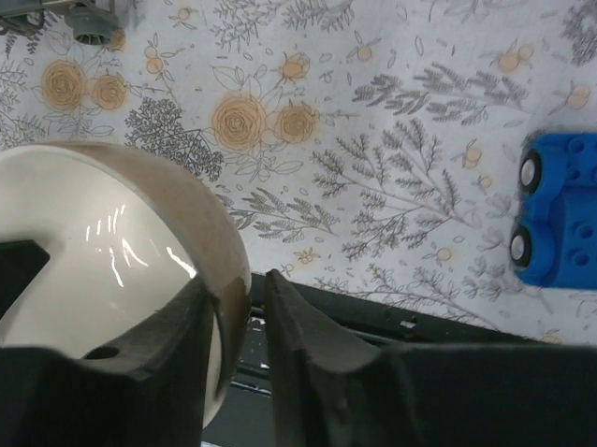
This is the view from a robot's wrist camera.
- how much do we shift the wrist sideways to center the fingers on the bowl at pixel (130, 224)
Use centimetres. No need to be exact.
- left 5 centimetres
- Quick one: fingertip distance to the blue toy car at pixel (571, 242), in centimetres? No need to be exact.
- 21 centimetres
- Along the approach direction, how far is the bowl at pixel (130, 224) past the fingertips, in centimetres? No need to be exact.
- 4 centimetres
